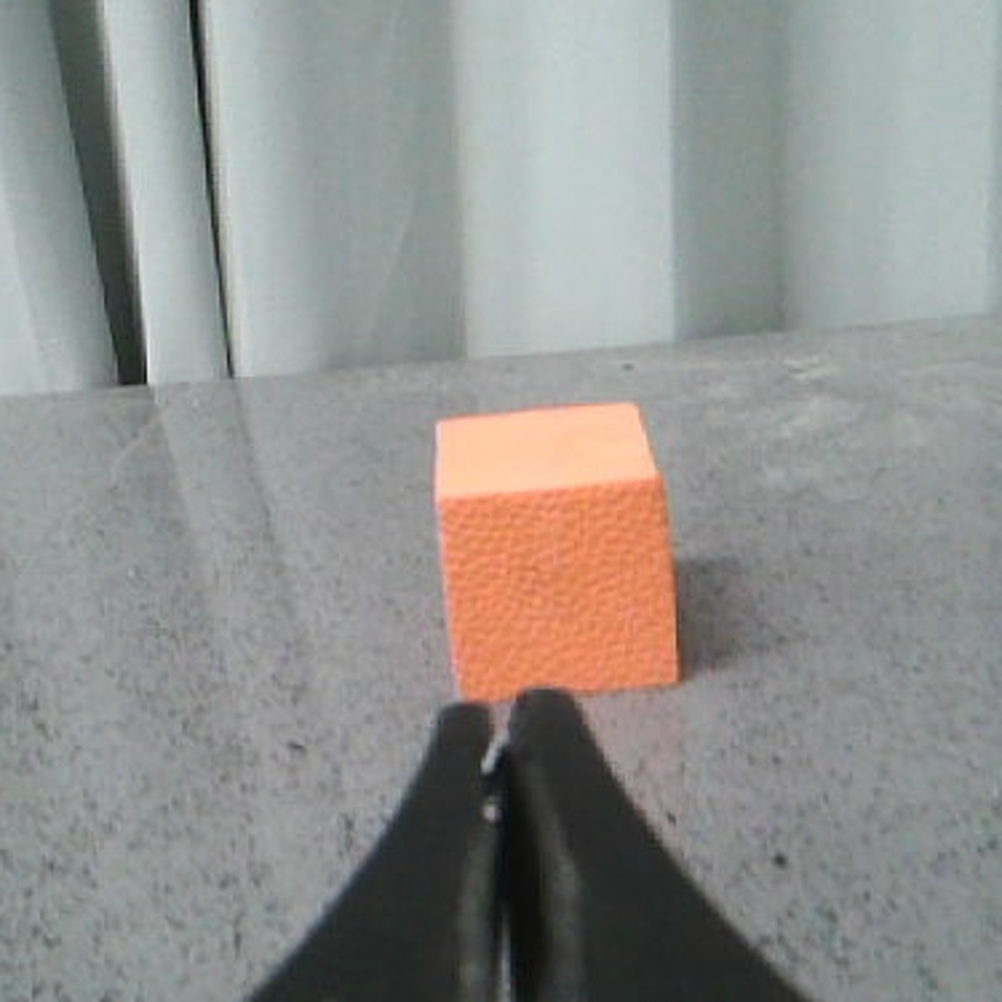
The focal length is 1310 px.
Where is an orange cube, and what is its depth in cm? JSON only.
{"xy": [554, 522], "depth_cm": 33.3}
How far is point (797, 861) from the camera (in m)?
0.278
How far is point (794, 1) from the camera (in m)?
0.637
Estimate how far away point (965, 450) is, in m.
0.493
